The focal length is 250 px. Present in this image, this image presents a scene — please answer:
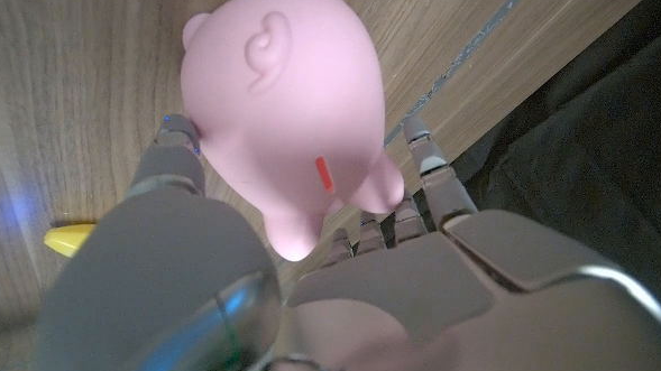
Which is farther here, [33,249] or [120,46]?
[33,249]

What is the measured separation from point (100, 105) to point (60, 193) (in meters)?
0.092

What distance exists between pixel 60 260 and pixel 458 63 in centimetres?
47.7

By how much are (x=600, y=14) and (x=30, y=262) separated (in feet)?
2.393

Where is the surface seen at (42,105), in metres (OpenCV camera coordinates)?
(-0.174, -0.044, 0.150)

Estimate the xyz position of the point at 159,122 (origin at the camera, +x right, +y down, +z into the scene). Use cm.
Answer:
(-13.0, -4.4, 19.0)

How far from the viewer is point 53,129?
16.2cm

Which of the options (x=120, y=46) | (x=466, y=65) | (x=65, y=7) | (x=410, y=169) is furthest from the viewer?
(x=410, y=169)

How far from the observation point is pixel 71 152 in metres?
0.178

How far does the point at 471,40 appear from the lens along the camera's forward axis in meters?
0.278

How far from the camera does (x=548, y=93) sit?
0.445 metres

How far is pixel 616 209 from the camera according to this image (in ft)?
1.250

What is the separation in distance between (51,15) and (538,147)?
60.6cm

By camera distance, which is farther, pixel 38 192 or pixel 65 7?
pixel 38 192

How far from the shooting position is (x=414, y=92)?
304mm

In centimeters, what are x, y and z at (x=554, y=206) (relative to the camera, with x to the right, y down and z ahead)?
(38.6, 3.4, 43.3)

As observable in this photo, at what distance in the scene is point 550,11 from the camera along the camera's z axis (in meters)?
0.299

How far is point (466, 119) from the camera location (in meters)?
0.420

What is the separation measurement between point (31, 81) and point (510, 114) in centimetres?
62.1

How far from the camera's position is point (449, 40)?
0.263 m

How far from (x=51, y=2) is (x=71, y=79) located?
3.9 cm

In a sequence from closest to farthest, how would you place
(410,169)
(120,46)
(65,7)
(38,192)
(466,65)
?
(65,7)
(120,46)
(38,192)
(466,65)
(410,169)

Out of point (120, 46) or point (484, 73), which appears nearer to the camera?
point (120, 46)
